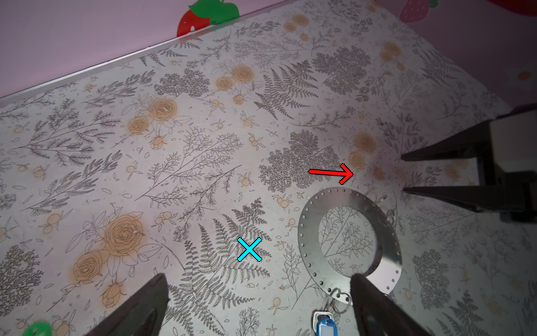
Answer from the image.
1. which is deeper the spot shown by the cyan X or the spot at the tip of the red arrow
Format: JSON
{"value": "spot at the tip of the red arrow"}
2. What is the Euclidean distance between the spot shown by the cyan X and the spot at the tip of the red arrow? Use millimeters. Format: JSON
{"value_mm": 187}
